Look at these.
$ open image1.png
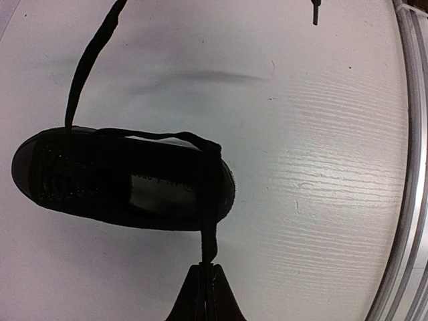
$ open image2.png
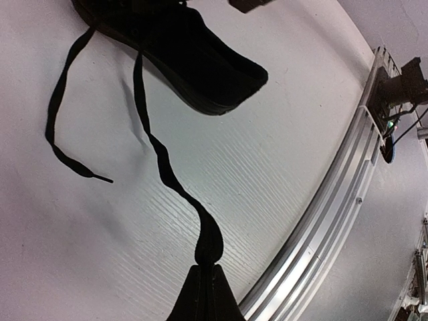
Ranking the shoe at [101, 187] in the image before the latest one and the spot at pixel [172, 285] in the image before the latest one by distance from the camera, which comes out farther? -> The spot at pixel [172, 285] in the image before the latest one.
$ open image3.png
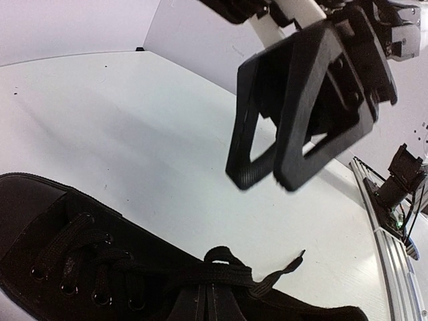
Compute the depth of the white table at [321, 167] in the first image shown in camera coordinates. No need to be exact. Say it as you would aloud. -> Eighteen centimetres.
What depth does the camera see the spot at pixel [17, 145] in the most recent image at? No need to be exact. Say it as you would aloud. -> Seventeen centimetres.
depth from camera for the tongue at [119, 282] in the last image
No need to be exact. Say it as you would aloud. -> Nine centimetres.
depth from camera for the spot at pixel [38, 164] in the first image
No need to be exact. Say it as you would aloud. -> Eighteen centimetres.
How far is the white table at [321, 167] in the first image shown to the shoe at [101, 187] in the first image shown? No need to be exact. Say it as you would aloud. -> Eighteen centimetres.
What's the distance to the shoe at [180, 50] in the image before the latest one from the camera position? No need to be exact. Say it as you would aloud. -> Eighteen centimetres.
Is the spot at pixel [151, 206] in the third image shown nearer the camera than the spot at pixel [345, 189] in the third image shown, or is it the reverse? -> The spot at pixel [151, 206] in the third image shown.
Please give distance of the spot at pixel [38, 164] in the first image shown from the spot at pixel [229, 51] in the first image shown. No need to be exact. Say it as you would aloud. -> Twenty-two centimetres.
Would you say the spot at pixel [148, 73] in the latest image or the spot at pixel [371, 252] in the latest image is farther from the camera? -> The spot at pixel [148, 73] in the latest image.
